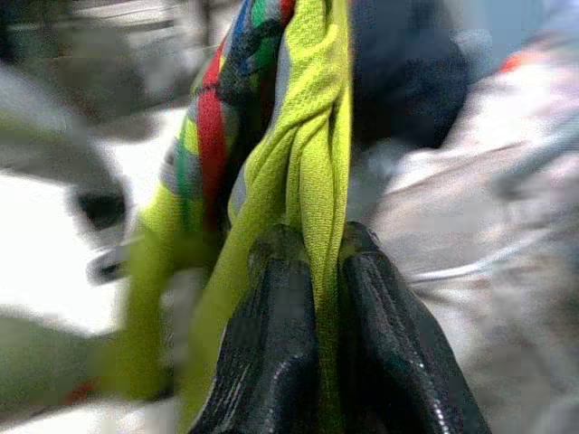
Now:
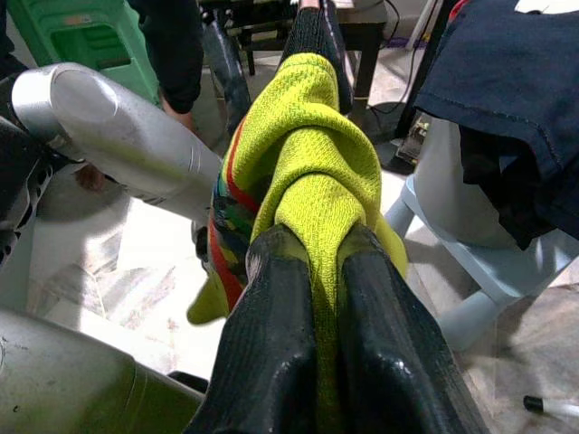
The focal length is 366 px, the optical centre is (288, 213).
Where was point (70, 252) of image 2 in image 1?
out of view
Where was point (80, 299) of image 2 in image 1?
out of view
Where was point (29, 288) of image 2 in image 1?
out of view
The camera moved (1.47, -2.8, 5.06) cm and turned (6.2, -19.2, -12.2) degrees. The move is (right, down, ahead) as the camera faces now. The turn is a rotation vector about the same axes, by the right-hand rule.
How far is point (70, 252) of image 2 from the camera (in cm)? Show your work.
Match in image 1: out of view, so can't triangulate
Depth by eye ≈ 98.1 cm
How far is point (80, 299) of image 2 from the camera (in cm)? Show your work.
Match in image 1: out of view, so can't triangulate
Depth by eye ≈ 91.8 cm
